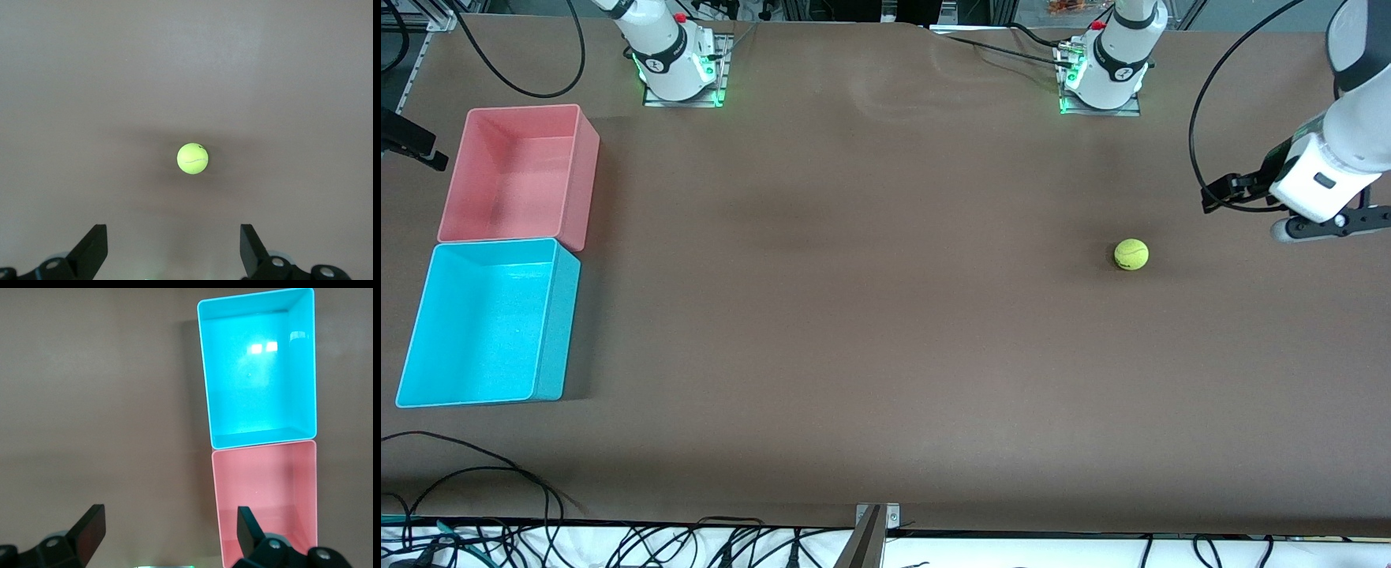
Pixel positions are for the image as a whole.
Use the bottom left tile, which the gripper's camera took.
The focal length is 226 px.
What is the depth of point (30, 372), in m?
0.588
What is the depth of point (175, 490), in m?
0.640
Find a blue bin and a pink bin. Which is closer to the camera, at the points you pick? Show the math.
Blue bin: at (259, 364), depth: about 58.1 cm
Pink bin: at (265, 504), depth: about 64.7 cm
Comparison: 58.1 < 64.7
Closer: blue bin
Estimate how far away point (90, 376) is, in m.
0.589
